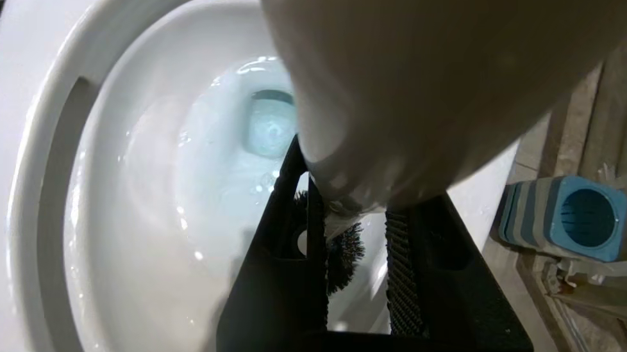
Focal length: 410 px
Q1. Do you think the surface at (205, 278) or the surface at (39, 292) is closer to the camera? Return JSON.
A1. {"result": "surface at (39, 292)"}

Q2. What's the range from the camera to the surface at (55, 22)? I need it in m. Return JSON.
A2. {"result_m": 0.279}

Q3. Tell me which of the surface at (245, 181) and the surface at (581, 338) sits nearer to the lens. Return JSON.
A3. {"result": "surface at (245, 181)"}

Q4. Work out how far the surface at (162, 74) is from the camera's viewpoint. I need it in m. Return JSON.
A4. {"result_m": 0.383}

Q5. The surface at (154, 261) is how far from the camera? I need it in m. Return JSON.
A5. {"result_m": 0.385}

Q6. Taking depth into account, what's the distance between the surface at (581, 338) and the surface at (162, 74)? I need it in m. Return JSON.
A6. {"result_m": 0.748}

